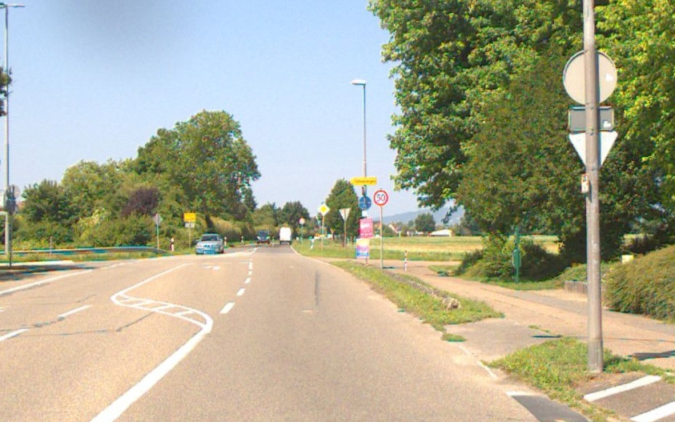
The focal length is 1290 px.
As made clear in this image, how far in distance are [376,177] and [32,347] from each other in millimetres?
41825

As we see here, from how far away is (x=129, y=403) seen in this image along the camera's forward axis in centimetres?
1169

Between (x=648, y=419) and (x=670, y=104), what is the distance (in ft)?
94.4

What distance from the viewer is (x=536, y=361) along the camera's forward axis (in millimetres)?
14672

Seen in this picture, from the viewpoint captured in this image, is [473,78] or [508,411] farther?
[473,78]

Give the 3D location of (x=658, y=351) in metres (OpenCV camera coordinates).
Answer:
(4.08, 1.71, 16.38)

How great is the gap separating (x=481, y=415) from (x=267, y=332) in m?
8.21

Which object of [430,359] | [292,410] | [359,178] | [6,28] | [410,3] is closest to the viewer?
[292,410]

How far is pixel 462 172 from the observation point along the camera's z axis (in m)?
45.1

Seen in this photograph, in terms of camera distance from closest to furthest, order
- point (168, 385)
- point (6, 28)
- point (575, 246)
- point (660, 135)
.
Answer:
point (168, 385) < point (660, 135) < point (575, 246) < point (6, 28)

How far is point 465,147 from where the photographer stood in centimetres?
5062

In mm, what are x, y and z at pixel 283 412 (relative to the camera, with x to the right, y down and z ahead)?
(-471, 1680, 11292)

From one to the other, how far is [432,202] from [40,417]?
4578 centimetres

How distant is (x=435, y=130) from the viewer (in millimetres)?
51446

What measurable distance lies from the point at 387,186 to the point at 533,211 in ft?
26.7

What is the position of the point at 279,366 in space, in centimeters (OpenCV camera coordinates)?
(-67, 170, 1487)

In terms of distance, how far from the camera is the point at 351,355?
53.8 feet

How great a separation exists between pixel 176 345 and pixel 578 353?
5.38m

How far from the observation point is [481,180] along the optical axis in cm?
4295

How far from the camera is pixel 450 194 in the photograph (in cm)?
5138

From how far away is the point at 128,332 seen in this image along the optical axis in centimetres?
1954

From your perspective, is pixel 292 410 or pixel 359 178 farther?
pixel 359 178

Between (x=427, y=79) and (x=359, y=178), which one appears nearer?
(x=427, y=79)
